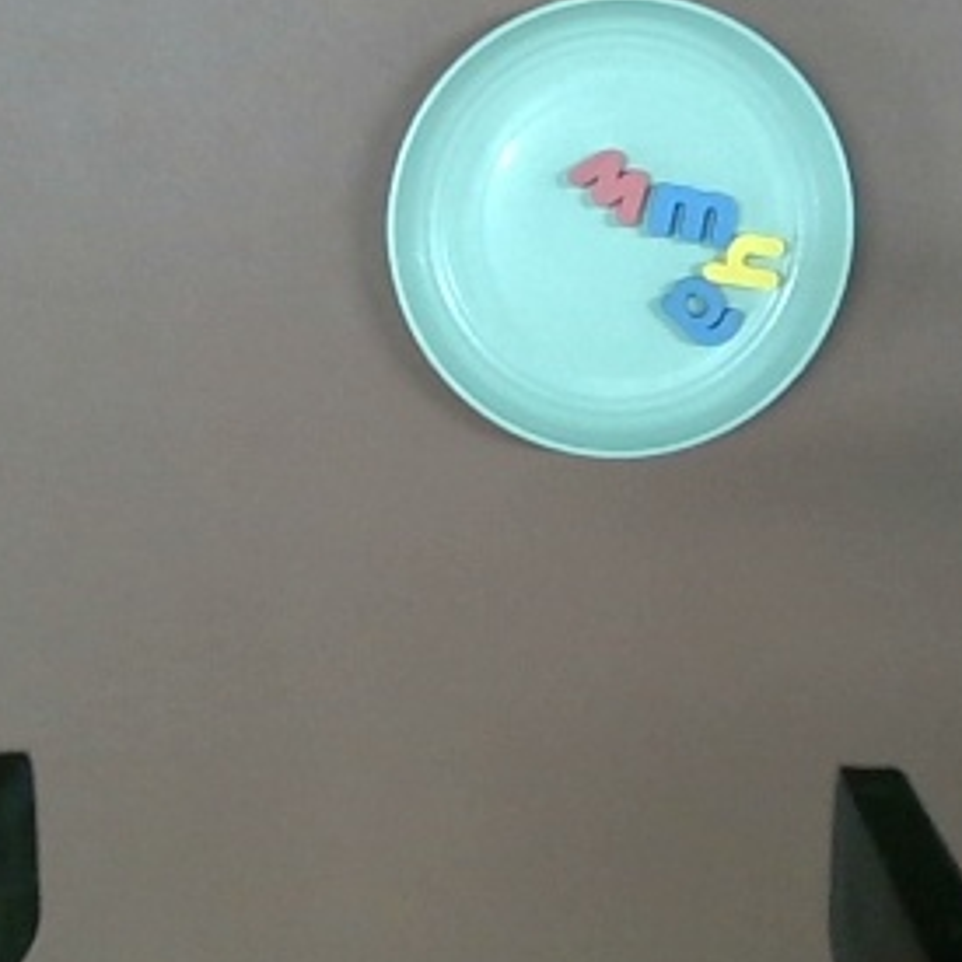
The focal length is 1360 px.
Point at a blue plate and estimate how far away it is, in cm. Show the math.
Location: (561, 299)
Edge pixels: (390, 225), (851, 225)
Size in pixels = 851 - 390 = 461 px
Real size ~ 19.9 cm
Distance from the camera = focal length * real size / size in pixels = 1360 * 19.9 / 461 = 58.7 cm
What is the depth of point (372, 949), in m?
0.653
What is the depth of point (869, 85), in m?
0.599
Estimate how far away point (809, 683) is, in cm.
63.6
